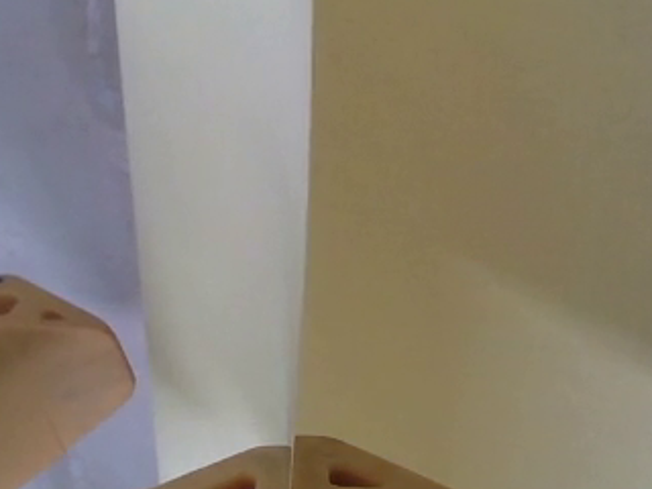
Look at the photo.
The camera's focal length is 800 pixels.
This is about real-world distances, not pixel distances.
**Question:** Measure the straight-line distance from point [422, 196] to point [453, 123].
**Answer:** 1.3 cm.

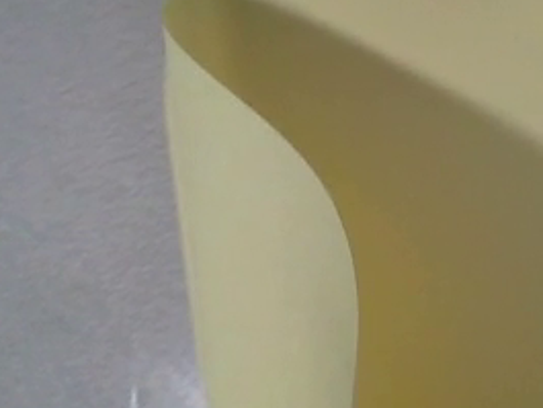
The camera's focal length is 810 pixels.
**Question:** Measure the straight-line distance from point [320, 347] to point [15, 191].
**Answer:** 7.6 cm.

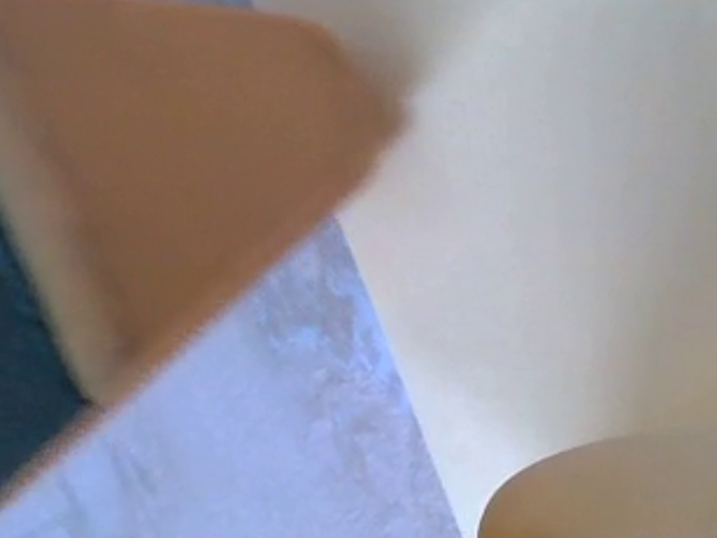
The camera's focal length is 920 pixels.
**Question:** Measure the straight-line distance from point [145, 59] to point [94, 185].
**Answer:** 1.3 cm.

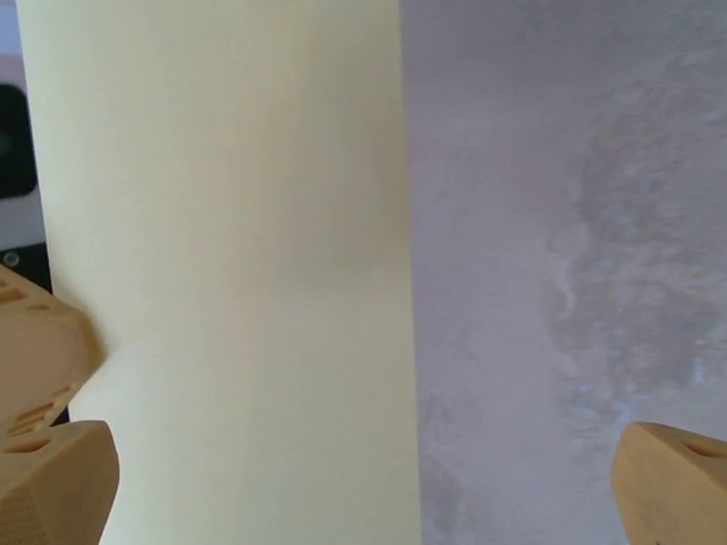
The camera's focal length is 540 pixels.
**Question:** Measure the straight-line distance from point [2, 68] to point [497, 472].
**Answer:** 65.5 cm.

